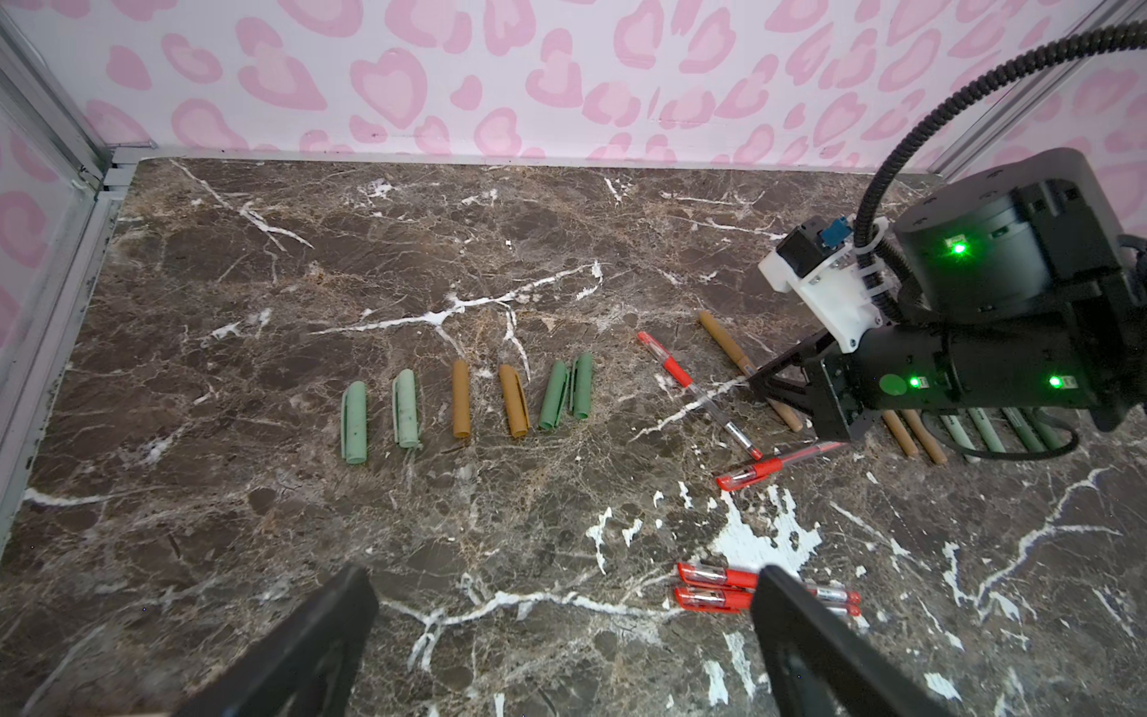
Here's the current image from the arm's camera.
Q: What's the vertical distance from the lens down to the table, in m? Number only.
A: 0.313
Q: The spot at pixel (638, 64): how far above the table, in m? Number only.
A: 0.096
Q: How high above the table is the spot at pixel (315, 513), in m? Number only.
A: 0.000
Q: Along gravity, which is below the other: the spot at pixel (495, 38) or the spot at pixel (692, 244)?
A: spot at pixel (692, 244)
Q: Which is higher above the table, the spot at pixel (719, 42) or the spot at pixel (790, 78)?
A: spot at pixel (719, 42)
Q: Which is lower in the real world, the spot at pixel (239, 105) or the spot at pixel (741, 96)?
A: spot at pixel (239, 105)
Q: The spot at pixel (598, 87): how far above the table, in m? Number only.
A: 0.069
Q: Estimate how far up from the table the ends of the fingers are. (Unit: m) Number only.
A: 0.207
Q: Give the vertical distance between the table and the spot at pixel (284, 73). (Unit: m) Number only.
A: 0.059
